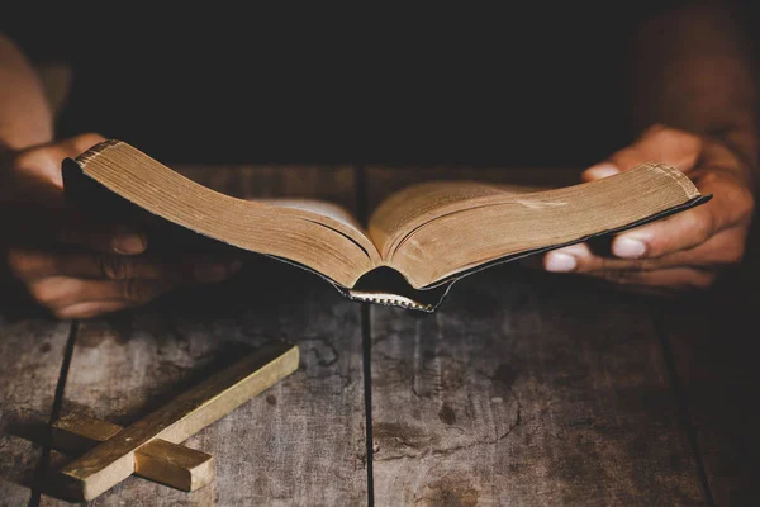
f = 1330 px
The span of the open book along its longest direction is 278 mm.
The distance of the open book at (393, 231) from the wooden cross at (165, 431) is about 134 mm.
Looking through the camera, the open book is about 601 mm away.
